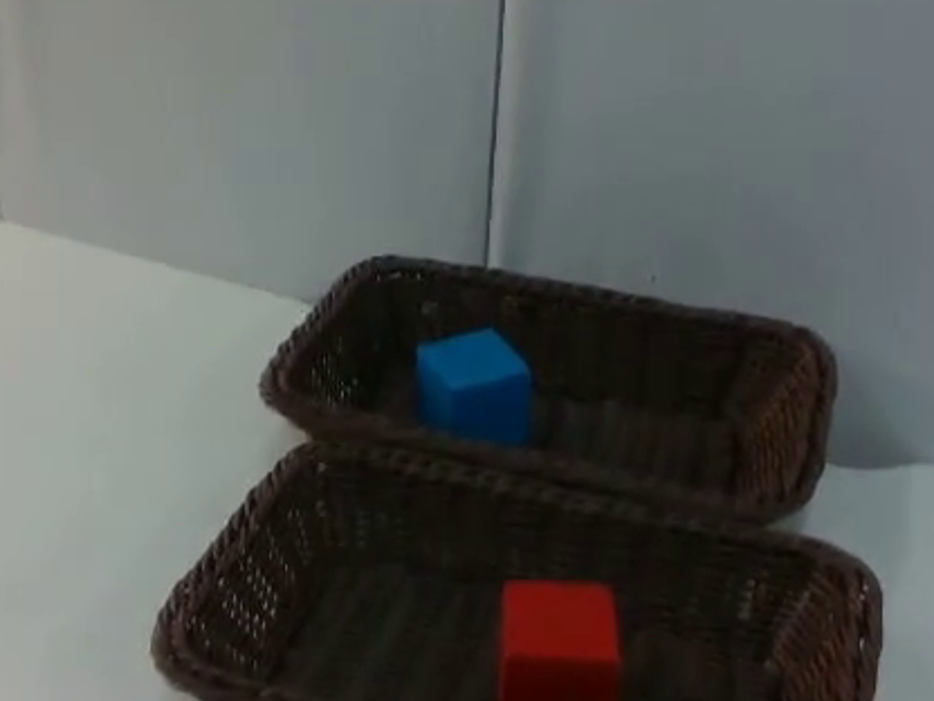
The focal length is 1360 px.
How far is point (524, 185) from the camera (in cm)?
82.5
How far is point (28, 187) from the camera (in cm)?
101.5
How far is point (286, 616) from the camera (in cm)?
65.6
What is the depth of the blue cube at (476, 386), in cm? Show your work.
Real span ≈ 6.2 cm
Opposite edges: (418, 386), (530, 386)
Apparent span = 530 − 418 = 112 px
Depth = focal length × real span ÷ apparent span = 1360 × 6.2 ÷ 112 = 75.3 cm
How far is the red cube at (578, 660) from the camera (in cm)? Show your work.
Real span ≈ 4.9 cm
Opposite edges: (502, 658), (621, 662)
Apparent span = √((621 − 502)² + (662 − 658)²) = 119 px
Depth = focal length × real span ÷ apparent span = 1360 × 4.9 ÷ 119 = 56.0 cm
